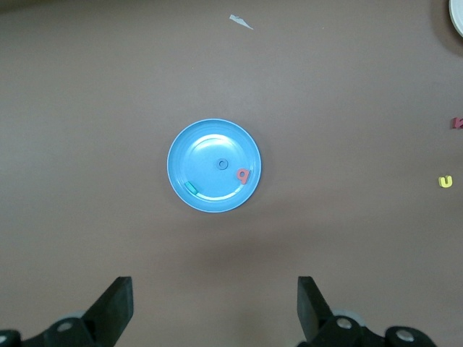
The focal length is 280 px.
1. What would you say the width of the blue plate is? Say it as you would aloud.
Twenty centimetres
2. How far off is the blue plate from whoever took this picture? Say it as you would aloud.
Sixty centimetres
